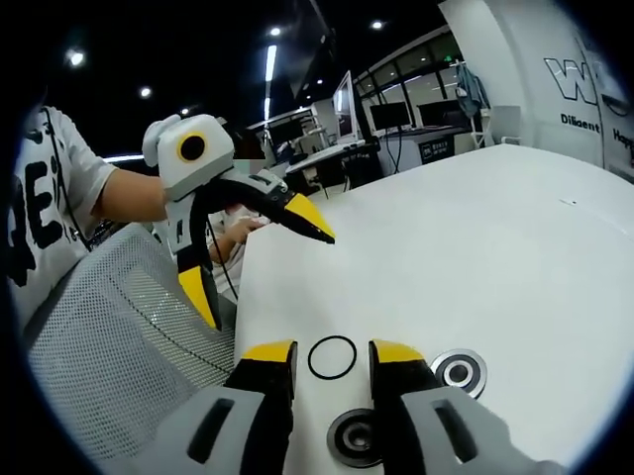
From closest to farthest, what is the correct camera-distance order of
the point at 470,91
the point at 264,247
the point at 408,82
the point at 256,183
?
1. the point at 256,183
2. the point at 264,247
3. the point at 470,91
4. the point at 408,82

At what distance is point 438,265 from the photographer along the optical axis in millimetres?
211

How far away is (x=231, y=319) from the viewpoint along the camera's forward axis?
24.9 centimetres

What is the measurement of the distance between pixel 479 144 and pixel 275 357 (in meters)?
2.619

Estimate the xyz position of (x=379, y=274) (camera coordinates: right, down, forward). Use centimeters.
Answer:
(6.1, 3.6, 23.5)

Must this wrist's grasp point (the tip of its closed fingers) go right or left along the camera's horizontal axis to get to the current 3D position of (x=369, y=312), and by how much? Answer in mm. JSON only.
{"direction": "right", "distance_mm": 37}

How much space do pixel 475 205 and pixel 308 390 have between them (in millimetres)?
361

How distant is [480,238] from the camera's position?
0.218 meters

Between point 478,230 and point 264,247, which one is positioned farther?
point 264,247

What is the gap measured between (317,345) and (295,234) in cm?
27.2

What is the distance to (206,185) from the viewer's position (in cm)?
17.5

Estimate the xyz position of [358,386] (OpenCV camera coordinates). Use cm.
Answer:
(2.3, 10.6, 12.9)

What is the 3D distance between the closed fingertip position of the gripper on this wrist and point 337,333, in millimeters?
60

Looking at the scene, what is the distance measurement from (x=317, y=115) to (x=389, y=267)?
190.36 inches

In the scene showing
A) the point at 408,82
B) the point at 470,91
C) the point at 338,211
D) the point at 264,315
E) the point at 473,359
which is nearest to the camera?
the point at 473,359

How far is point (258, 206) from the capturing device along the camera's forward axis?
177 millimetres

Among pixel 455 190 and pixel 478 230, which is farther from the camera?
pixel 455 190

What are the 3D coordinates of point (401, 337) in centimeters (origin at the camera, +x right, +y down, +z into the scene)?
(6.2, 7.9, 15.4)

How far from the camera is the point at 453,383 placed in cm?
8.8

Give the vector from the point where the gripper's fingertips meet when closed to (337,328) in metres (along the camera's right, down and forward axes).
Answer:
(0.006, 0.018, 0.061)

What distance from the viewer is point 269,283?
0.953 feet

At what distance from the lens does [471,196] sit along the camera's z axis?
1.054 feet

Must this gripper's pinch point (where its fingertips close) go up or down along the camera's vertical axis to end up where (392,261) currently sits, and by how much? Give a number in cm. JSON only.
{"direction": "up", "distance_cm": 4.0}

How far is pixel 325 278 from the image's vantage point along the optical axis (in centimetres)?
26.1

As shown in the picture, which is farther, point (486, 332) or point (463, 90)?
point (463, 90)

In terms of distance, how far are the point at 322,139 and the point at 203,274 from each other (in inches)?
158.57

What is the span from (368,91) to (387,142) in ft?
9.335
